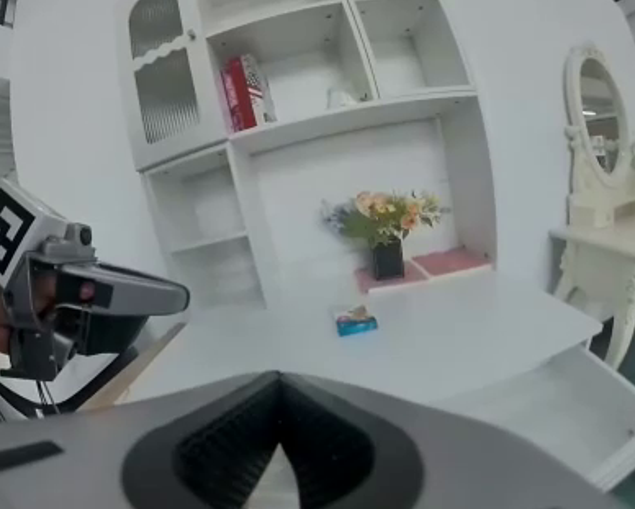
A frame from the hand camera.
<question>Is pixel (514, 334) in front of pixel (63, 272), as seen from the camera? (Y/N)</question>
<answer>N</answer>
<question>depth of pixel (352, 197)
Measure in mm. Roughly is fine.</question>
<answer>~877 mm</answer>
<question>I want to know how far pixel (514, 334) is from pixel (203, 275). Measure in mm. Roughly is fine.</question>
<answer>~933 mm</answer>
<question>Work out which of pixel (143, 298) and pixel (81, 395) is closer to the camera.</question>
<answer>pixel (143, 298)</answer>
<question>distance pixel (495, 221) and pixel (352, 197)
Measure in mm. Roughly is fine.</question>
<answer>~467 mm</answer>
